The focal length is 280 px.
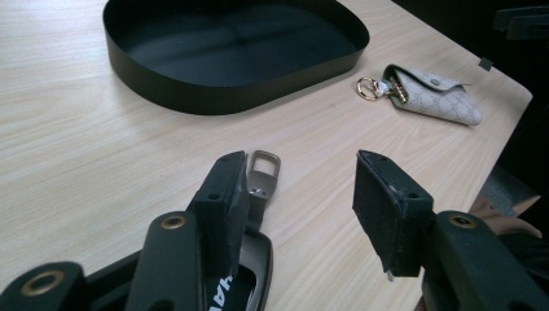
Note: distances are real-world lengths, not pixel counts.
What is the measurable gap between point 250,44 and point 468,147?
10.13 inches

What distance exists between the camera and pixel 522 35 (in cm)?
31.1

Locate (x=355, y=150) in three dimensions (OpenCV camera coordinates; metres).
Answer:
(0.070, -0.004, 0.244)

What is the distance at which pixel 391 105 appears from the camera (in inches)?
12.13

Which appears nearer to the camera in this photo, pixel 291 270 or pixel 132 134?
pixel 291 270

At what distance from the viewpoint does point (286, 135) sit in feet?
0.760

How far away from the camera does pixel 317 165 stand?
0.726 feet

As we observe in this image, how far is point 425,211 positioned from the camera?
0.069m

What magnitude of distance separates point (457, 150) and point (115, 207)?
31.1 centimetres

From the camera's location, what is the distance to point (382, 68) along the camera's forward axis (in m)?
0.358

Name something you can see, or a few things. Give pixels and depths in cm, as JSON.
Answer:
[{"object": "fob", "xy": [251, 266], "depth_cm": 14.1}]

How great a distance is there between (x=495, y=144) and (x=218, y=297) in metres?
0.348

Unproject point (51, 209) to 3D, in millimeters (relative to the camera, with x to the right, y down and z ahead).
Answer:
(-118, 28, 147)

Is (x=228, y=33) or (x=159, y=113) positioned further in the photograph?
(x=228, y=33)

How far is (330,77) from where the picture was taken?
0.303m

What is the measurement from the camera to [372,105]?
29.6 centimetres

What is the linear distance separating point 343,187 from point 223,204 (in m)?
0.158

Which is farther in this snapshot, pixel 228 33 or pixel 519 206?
pixel 519 206
